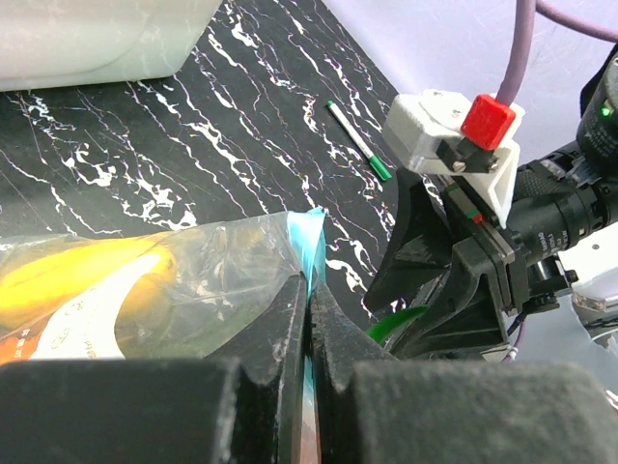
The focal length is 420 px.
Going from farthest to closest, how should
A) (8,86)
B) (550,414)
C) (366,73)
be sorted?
(366,73)
(8,86)
(550,414)

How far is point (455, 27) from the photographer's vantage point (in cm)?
67.8

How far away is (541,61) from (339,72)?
31.0 centimetres

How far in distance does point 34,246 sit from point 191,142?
187 mm

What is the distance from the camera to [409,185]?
0.260m

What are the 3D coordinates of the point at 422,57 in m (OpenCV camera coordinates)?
(0.199, -0.306, 0.730)

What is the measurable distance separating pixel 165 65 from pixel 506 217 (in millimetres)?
368

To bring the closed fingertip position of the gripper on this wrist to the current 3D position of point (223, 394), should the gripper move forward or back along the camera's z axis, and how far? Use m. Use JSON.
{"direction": "back", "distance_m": 0.113}

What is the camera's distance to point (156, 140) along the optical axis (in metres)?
0.422

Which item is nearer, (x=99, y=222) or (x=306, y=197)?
(x=99, y=222)

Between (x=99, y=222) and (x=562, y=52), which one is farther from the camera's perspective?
(x=562, y=52)

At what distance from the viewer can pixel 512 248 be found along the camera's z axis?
0.689 ft

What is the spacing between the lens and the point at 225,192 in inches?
17.34

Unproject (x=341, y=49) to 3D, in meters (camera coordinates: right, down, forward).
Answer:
(0.054, -0.301, 0.691)

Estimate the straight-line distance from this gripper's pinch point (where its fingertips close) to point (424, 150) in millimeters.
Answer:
93

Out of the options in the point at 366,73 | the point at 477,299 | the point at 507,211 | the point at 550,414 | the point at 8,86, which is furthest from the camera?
the point at 366,73

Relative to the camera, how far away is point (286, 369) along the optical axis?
7.1 cm

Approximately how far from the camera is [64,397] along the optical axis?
0.108ft

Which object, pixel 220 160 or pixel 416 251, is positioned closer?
pixel 416 251

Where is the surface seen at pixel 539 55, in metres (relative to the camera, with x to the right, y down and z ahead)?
(0.353, -0.270, 0.632)

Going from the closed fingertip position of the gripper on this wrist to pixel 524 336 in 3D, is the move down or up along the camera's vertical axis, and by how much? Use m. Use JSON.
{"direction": "down", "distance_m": 0.139}

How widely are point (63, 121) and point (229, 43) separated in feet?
0.829

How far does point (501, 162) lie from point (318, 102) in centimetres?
43.0

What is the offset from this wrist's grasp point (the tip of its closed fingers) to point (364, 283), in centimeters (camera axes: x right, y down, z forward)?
(6.6, 4.1, 34.6)

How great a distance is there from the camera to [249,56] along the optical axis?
55.6cm

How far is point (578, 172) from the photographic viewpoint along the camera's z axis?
22.9cm

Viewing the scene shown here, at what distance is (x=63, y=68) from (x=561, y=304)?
80.7cm
